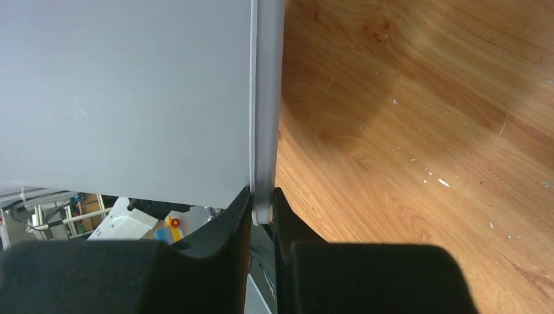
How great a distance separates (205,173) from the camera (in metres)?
0.150

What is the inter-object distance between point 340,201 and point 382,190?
5.4cm

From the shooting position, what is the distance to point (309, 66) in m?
0.290

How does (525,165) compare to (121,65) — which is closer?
(121,65)

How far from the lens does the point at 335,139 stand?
280mm

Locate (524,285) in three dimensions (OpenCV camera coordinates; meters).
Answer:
(0.156, 0.081, 0.175)

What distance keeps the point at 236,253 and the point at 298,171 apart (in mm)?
275

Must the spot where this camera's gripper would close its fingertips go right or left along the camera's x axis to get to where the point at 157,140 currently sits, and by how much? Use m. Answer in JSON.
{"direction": "left", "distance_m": 0.054}

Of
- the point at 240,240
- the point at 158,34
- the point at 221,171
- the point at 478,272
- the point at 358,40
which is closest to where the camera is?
the point at 240,240

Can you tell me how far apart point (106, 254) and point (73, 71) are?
0.133m

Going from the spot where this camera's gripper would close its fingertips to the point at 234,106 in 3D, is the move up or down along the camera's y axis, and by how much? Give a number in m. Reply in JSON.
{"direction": "up", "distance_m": 0.042}

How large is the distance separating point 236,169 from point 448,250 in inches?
6.88

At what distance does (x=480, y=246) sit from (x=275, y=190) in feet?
0.519

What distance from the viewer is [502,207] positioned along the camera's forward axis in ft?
0.577

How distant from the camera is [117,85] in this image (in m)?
0.132

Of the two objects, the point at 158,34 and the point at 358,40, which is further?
the point at 358,40

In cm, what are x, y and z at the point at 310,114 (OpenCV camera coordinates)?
(3.9, -4.4, 30.2)

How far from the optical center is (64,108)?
0.141m

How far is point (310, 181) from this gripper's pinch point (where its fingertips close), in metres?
0.181

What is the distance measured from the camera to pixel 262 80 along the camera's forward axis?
0.114 metres

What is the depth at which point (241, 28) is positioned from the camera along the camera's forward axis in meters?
0.115

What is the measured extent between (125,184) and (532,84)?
9.35 inches

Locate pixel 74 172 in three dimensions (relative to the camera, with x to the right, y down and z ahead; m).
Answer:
(-0.116, 0.010, 0.162)

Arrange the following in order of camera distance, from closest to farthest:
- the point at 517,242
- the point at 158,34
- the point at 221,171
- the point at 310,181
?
the point at 158,34, the point at 221,171, the point at 517,242, the point at 310,181

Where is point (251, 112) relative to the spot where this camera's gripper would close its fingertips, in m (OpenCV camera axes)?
(-0.004, -0.038, -0.025)

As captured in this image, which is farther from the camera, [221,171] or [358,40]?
[358,40]

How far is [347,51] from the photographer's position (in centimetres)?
24.9
